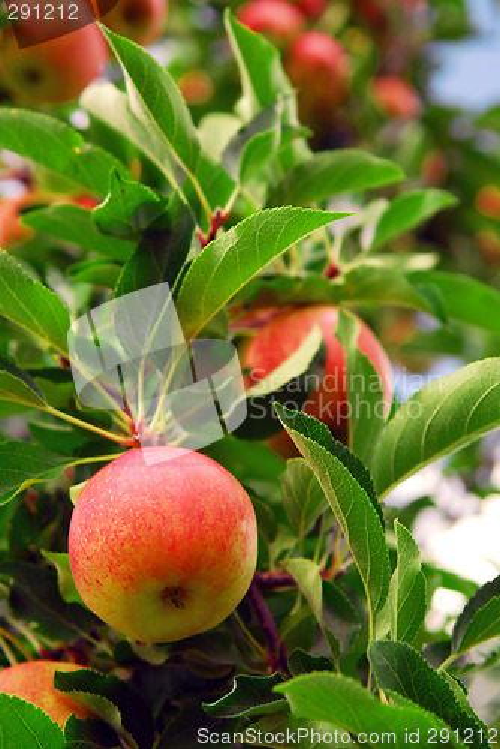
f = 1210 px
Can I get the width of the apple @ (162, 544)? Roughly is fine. ~7 cm
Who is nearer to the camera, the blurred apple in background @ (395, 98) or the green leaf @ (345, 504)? the green leaf
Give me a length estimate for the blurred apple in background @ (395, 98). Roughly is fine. ~6 cm
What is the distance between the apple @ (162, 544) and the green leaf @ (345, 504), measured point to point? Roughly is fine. ~7 cm
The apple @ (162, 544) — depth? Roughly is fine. ~47 cm
